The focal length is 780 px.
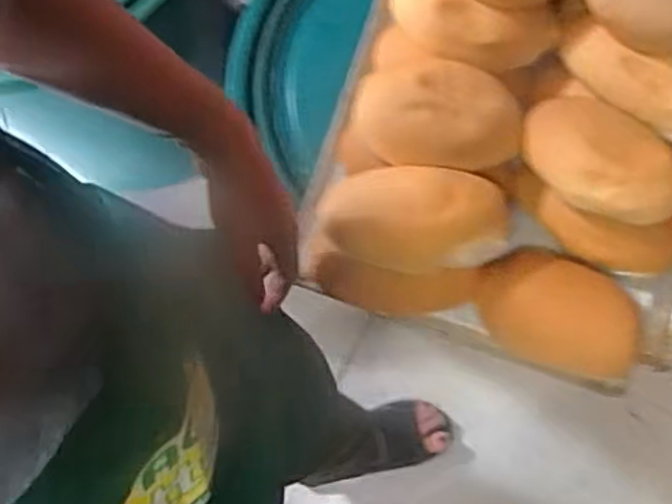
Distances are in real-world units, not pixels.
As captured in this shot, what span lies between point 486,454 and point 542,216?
0.603 metres

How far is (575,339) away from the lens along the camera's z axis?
0.653m

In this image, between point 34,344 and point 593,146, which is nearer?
point 34,344

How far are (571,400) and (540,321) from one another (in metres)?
0.583

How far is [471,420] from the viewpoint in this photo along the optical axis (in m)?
1.194

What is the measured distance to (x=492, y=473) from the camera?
3.852 feet

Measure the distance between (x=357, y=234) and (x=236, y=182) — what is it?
0.139m

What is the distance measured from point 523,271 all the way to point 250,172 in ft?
0.848

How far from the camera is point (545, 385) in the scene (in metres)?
1.187

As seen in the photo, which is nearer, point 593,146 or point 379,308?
point 593,146

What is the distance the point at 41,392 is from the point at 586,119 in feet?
1.626

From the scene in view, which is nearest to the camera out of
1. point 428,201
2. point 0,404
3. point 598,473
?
point 0,404

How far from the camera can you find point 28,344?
0.260 m

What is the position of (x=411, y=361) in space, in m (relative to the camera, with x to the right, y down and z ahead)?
(0.119, 0.169, 1.218)

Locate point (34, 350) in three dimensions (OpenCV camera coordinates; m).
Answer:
(-0.095, 0.031, 0.262)

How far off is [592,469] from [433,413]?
0.253m

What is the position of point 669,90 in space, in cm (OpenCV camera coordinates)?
(27.7, -13.4, 62.1)

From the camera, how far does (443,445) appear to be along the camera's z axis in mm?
1154

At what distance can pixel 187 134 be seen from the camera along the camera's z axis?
0.494 metres

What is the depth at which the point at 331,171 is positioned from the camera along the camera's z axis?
72.6 cm

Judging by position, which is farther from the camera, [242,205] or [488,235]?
[488,235]

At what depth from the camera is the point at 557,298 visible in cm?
64.6

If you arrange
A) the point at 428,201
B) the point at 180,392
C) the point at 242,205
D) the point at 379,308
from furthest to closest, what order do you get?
the point at 379,308, the point at 428,201, the point at 242,205, the point at 180,392
